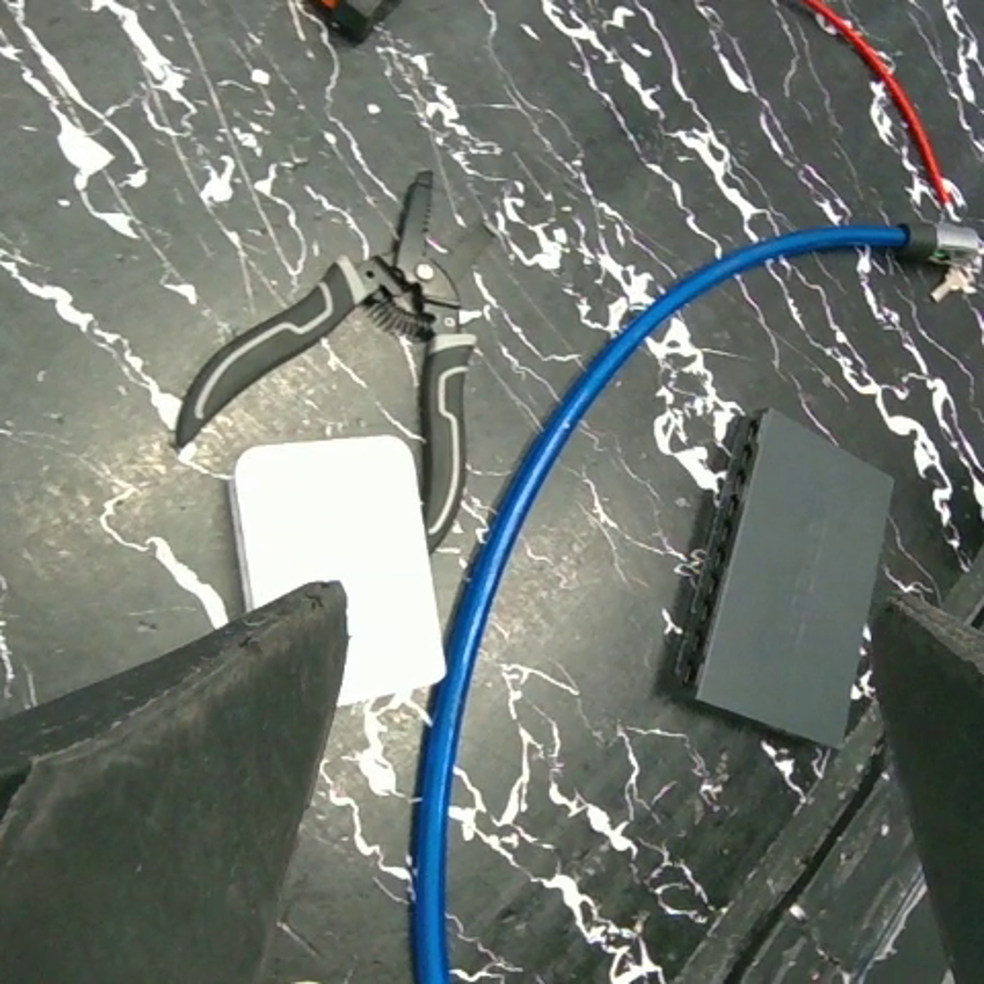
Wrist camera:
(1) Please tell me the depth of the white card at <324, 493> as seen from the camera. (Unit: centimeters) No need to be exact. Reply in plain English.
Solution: It's roughly 35 centimetres from the lens.
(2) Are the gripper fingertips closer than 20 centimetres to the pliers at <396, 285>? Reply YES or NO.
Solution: NO
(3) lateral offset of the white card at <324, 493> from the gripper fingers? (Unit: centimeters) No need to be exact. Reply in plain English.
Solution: It comes to 11 centimetres left.
